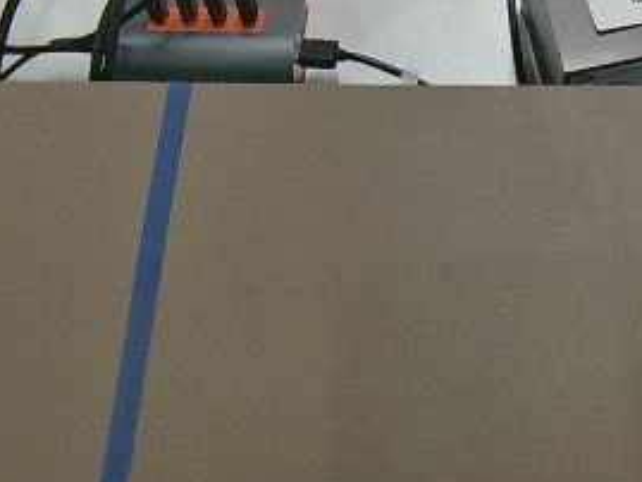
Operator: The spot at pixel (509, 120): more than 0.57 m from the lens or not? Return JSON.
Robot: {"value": false}
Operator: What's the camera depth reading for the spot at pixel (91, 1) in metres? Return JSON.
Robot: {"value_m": 0.59}
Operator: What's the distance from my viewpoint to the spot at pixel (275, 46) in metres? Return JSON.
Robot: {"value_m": 0.54}
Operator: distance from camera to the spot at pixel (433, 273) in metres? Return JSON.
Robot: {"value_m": 0.41}
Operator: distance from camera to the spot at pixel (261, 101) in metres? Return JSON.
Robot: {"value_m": 0.44}
